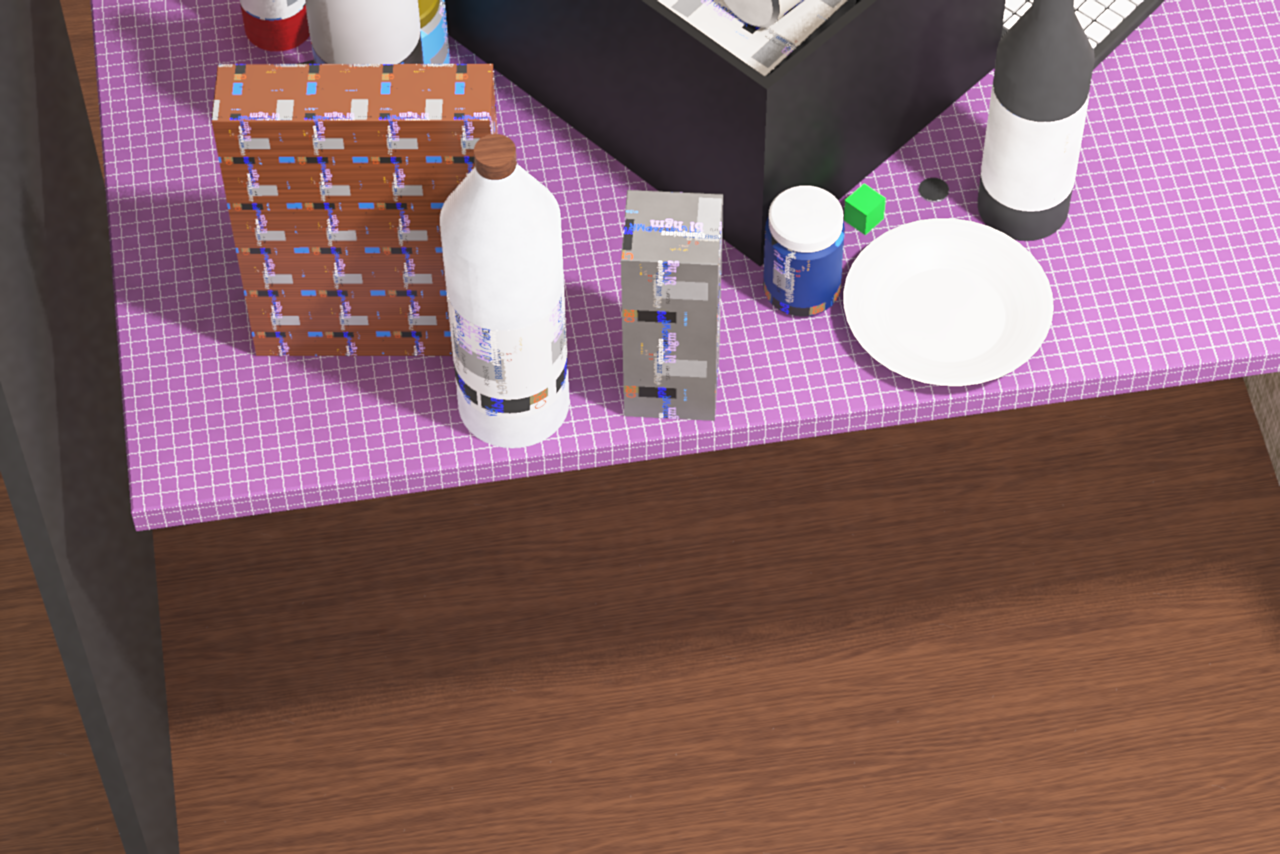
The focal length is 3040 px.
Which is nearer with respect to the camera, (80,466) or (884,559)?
(80,466)

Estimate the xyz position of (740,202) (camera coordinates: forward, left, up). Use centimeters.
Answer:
(244.3, -8.1, 18.0)

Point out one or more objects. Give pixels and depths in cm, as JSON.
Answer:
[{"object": "plate", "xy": [948, 302], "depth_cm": 245.8}, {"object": "bottle", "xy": [506, 299], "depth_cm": 222.8}]

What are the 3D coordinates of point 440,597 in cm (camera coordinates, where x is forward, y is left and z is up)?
(329.8, 21.6, -18.5)

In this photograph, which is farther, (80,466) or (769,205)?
(80,466)

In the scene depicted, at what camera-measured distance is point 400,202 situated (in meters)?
2.276

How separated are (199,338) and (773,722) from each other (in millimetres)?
983

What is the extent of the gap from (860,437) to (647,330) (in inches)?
44.76

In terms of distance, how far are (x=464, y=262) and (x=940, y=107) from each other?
54.9cm

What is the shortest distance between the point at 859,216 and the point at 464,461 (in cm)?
39.1

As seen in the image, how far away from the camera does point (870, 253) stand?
2466 mm

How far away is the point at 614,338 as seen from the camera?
2446 mm

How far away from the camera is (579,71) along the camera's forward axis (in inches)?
98.49

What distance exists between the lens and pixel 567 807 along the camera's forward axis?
3.152 meters

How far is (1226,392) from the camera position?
135.57 inches

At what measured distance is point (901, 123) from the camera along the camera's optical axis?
2528 mm

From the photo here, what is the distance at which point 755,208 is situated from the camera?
7.976 ft
